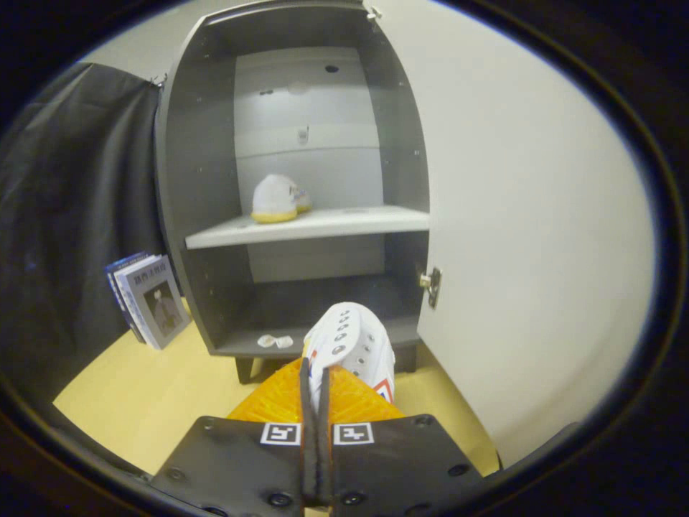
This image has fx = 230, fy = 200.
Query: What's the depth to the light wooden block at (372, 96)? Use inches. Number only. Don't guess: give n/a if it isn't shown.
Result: n/a
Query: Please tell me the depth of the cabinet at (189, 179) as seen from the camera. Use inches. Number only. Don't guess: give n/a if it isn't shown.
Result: 10.3
